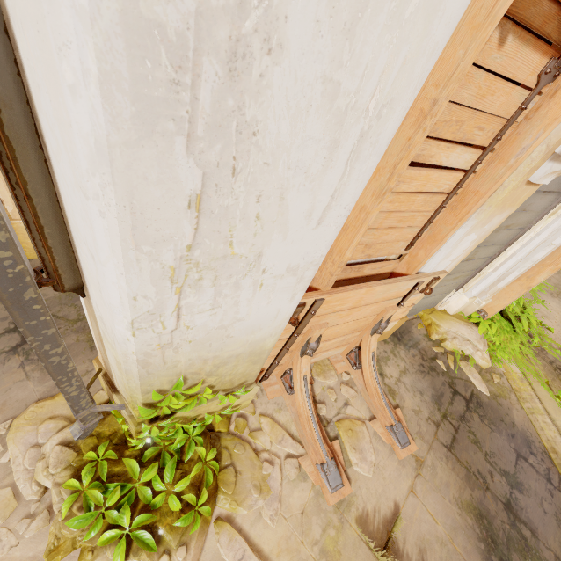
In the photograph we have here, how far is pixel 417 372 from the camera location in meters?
4.16

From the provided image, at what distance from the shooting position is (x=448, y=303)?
4.95 m

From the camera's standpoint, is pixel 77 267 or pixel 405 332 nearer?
pixel 77 267

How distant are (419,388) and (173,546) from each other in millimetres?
3383

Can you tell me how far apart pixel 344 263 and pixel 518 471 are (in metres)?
3.89

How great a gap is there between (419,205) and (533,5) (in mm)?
1189

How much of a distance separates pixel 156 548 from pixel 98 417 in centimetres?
107

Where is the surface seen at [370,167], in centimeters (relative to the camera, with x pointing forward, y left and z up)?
(113, -36, 46)

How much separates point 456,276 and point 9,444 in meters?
5.45

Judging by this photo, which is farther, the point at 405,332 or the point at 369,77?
the point at 405,332

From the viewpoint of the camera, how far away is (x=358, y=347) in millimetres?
3771

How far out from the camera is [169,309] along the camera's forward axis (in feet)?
4.26

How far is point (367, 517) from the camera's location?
2764mm

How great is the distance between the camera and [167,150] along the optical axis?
77cm

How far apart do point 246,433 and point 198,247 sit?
2523 mm

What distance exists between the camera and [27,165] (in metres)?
0.97

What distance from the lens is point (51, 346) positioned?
1.39m

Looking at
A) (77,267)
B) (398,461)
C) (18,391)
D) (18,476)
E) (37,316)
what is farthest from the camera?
(398,461)

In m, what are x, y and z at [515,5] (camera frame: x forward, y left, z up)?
(1.34, -1.12, 1.31)

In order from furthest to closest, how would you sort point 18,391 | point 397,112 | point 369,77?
point 18,391
point 397,112
point 369,77

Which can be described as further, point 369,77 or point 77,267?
point 77,267

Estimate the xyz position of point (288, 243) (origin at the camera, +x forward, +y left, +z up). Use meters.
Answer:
(1.29, -0.04, 0.17)

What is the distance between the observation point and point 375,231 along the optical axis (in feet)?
7.68
